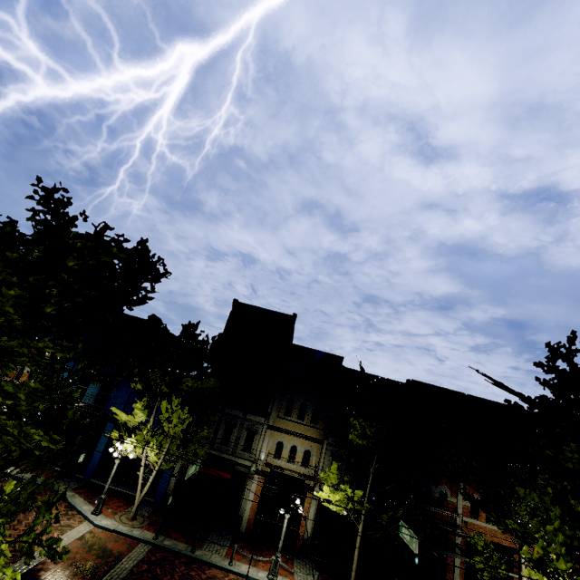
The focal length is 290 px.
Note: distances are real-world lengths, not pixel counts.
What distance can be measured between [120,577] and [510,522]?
14.6 m

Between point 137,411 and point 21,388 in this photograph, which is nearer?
point 21,388

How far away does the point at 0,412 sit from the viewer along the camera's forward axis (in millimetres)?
3430

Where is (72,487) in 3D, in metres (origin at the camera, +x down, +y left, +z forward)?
(11.95, 13.21, 17.58)

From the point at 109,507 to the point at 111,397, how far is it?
7.02 m

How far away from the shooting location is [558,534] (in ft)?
14.0

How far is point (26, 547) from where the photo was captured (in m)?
3.55

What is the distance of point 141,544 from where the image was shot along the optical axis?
14.2 meters

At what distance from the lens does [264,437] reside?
2028 cm

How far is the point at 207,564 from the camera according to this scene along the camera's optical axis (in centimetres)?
1408

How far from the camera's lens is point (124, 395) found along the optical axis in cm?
2102

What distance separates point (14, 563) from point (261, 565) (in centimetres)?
1063

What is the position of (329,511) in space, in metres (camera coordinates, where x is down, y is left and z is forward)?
(14.34, -2.55, 18.77)

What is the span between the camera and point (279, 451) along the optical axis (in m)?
20.3

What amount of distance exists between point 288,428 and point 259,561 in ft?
23.5

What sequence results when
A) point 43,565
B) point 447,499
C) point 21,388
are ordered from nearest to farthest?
point 21,388
point 43,565
point 447,499

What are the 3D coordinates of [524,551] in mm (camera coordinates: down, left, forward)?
(3863, -3462, 4285)

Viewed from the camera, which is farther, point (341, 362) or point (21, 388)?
point (341, 362)

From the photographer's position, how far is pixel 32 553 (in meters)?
3.50

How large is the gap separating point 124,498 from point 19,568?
7754mm

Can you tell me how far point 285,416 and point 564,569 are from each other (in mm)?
17960

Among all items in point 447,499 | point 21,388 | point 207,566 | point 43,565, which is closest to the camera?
point 21,388

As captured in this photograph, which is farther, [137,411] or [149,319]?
[149,319]
